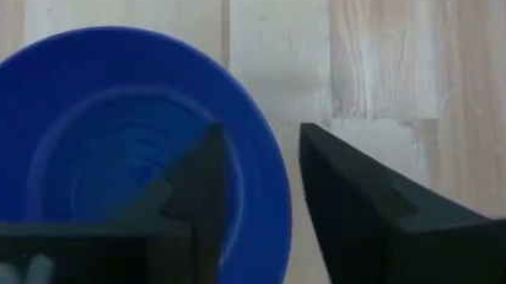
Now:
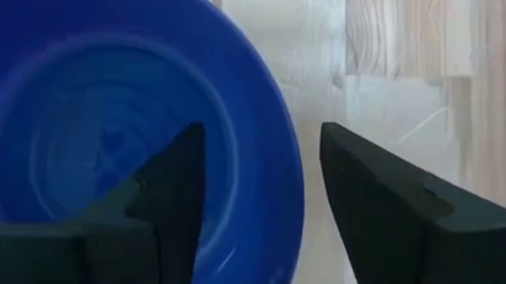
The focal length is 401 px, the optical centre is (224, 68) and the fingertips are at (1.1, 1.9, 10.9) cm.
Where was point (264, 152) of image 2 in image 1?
[263, 181]
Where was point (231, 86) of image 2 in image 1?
[236, 127]
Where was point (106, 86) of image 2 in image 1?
[135, 128]
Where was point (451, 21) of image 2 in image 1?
[418, 73]
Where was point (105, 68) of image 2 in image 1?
[134, 113]
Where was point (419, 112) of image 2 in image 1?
[395, 148]
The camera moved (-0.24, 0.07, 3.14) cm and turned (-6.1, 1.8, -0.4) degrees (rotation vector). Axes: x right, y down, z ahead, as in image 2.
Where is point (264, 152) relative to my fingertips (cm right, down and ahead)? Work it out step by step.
In image 1: (263, 181)
Lens distortion: small
Without the rotation = (263, 181) rotated by (6.1, -1.8, 0.4) degrees = (249, 136)
Disparity in y = 136 - 152 = -16 px
Pixels from centre = 136 - 68 = 68 px
Depth = (focal length × move down - pixels from centre × move ahead) / disparity = (401 × 0.07 - 68 × 3.14) / (-16) = (28.07 - 213.52) / (-16) = -185.45 / (-16) = 11.6 cm
Right of the camera = (x - centre x) × depth / focal length = (264 - 224) × 11.6 / 401 = 1.2 cm
Down from the camera = (y - centre y) × depth / focal length = (152 - 68) × 11.6 / 401 = 2.4 cm
From the fingertips = (right, down, depth) - fingertips = (1.2, 2.4, 11.6) - (1.1, 1.9, 10.9) = (0.1, 0.5, 0.7) cm
Between the fingers? yes
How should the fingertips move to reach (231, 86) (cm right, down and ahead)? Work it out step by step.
In image 1: (236, 127)
Lens distortion: small
Without the rotation = (236, 127) rotated by (6.1, -1.8, 0.4) degrees = (223, 84)
Disparity in x = 223 - 231 = -8 px, too small to triangulate
Depth ≈ 12.5 cm
Right of the camera = (x - centre x) × depth / focal length = (231 - 224) × 12.5 / 401 = 0.2 cm
Down from the camera = (y - centre y) × depth / focal length = (86 - 68) × 12.5 / 401 = 0.6 cm
From the fingertips = (right, down, depth) - fingertips = (0.2, 0.6, 12.5) - (1.1, 1.9, 10.9) = (-0.9, -1.3, 1.6) cm
Between the fingers? no
